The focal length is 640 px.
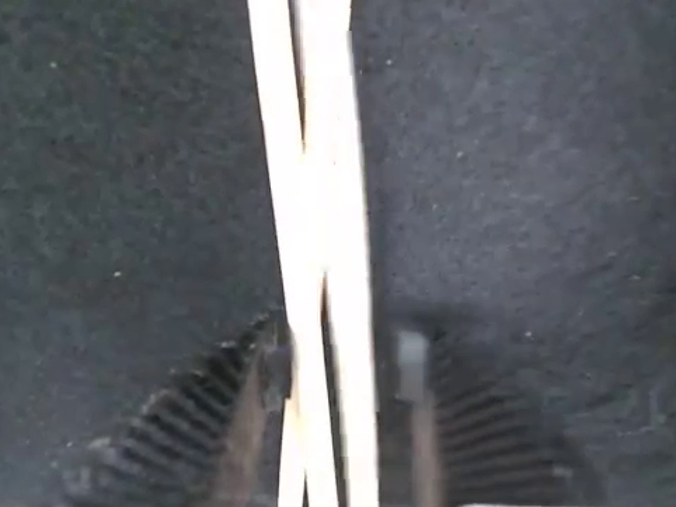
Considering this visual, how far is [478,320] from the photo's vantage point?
126 mm

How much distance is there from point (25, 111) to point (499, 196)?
8.5 cm

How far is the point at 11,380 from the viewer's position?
0.134m

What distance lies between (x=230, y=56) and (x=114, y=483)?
6.8 cm

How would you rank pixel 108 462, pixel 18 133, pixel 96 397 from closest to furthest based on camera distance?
pixel 108 462 → pixel 18 133 → pixel 96 397

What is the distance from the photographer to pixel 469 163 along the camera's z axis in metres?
0.112

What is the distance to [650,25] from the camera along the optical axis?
4.03 inches

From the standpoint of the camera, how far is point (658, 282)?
12.3cm

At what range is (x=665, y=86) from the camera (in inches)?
4.21

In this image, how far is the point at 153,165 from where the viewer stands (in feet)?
0.373

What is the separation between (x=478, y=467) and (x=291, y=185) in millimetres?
56

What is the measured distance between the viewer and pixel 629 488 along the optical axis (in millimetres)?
144

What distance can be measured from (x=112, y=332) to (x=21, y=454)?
40mm

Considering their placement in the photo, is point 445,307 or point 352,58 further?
point 445,307

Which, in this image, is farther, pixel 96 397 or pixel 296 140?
pixel 96 397

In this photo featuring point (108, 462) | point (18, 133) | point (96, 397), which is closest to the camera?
point (108, 462)

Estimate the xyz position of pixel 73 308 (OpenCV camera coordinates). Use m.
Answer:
(-0.052, 0.011, 0.126)

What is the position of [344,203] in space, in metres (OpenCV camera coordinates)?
(0.001, -0.009, 0.114)

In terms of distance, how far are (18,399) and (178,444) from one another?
0.196ft

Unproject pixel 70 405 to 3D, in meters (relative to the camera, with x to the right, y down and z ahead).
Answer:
(-0.057, 0.032, 0.136)

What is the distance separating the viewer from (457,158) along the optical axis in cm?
11.2

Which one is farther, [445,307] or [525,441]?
[445,307]
